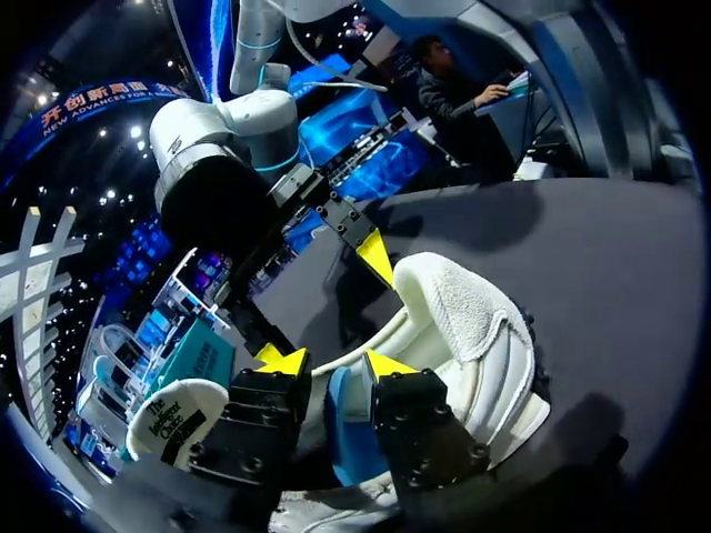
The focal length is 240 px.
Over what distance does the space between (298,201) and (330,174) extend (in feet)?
7.78

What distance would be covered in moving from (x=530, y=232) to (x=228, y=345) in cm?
69.9

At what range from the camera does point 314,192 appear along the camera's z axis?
0.519 feet

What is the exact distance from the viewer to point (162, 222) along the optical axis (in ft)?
0.36

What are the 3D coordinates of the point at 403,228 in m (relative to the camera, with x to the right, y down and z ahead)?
(0.100, -0.067, 0.410)

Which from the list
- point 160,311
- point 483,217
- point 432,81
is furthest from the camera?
point 160,311

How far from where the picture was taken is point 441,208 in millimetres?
365

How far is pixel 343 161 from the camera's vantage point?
2.34 meters

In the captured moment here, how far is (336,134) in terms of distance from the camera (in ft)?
7.32

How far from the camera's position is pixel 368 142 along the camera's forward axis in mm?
2325

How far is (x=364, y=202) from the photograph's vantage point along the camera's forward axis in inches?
28.85

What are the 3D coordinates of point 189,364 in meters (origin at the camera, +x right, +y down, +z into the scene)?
(-0.326, 0.203, 0.371)

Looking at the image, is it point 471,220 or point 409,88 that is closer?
point 471,220

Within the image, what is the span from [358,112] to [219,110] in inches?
95.53

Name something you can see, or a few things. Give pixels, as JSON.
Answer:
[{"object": "blue foam insole", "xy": [346, 428]}]

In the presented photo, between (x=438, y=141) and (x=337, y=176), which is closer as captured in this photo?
(x=438, y=141)

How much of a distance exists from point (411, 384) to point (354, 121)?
2.65 metres

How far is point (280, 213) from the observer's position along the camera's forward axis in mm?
163
